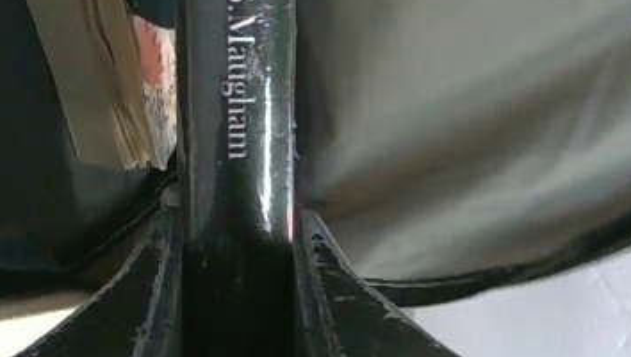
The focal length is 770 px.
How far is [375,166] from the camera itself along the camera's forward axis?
0.296 meters

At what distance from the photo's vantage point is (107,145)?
0.938 ft

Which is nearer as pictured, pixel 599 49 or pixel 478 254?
pixel 599 49

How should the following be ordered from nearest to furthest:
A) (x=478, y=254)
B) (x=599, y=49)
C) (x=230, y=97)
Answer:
1. (x=230, y=97)
2. (x=599, y=49)
3. (x=478, y=254)

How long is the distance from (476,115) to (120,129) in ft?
0.432

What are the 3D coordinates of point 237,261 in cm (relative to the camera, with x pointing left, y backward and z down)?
(1.2, -11.4, 1.2)

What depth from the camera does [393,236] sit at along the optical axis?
0.294m

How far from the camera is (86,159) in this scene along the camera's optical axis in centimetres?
29.0

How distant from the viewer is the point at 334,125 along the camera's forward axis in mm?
297

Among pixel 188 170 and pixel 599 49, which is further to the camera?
pixel 599 49

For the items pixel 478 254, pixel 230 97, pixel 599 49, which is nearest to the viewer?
pixel 230 97

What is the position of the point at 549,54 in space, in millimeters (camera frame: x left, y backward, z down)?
(-81, -274, -44)

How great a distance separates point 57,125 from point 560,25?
0.608ft

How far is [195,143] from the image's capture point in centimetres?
11.3

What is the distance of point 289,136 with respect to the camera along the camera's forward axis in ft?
0.384

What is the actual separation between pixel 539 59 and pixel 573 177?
0.149 feet

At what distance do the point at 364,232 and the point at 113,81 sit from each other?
0.358 feet

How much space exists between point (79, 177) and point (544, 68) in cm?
17.8

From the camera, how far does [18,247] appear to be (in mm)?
279

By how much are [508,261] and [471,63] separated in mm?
78

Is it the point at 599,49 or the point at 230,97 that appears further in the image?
the point at 599,49

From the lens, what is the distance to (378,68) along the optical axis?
285mm

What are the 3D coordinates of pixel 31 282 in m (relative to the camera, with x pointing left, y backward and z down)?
(0.103, -0.272, 0.037)
